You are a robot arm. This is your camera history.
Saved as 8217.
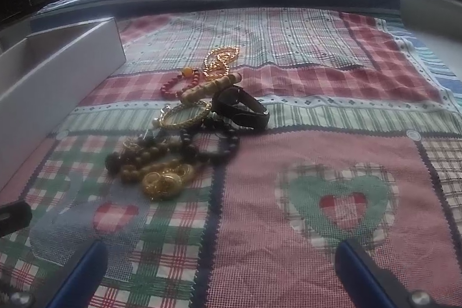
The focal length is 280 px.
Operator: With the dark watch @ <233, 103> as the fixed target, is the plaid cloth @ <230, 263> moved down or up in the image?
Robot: up
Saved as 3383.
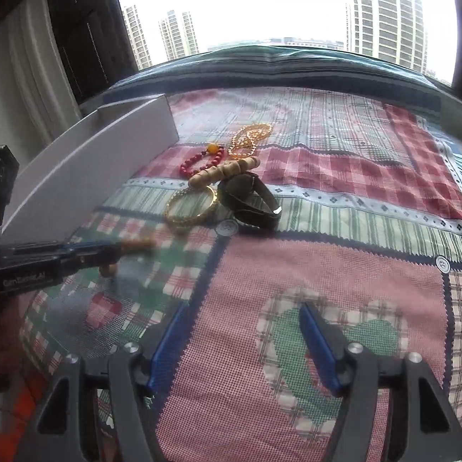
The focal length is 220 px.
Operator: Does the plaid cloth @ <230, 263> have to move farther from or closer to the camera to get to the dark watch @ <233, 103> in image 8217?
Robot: farther
